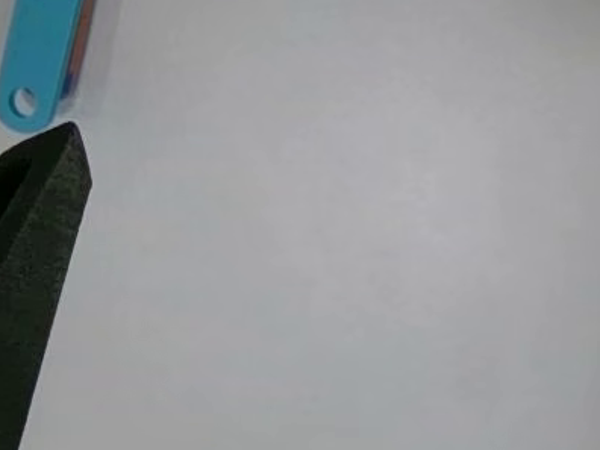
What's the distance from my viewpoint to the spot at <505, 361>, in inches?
about 12.2 in
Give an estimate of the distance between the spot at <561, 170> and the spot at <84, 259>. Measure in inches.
about 6.4 in
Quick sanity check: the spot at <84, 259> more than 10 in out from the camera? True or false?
true
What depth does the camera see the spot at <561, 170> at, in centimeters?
about 29.0 cm
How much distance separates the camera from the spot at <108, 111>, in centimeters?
about 32.6 cm
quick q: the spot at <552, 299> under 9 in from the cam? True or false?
false
